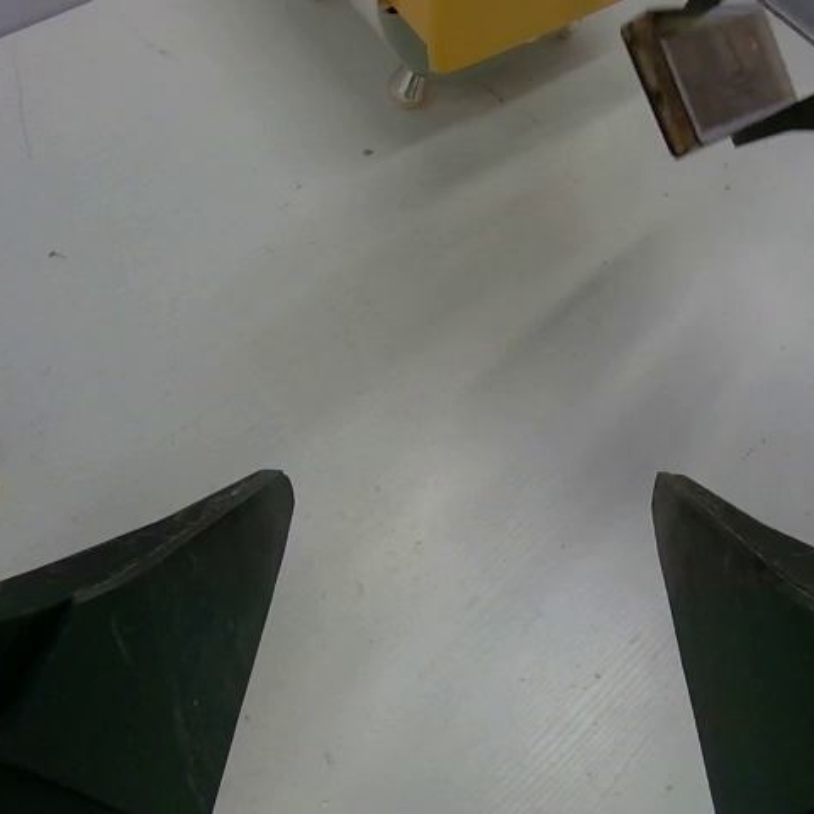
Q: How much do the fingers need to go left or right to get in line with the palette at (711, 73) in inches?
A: Right by 3.6 in.
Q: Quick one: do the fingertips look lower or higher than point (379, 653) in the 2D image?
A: Higher.
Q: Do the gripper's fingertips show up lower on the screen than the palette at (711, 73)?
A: Yes.
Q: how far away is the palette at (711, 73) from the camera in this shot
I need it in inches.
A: Roughly 10.4 in.
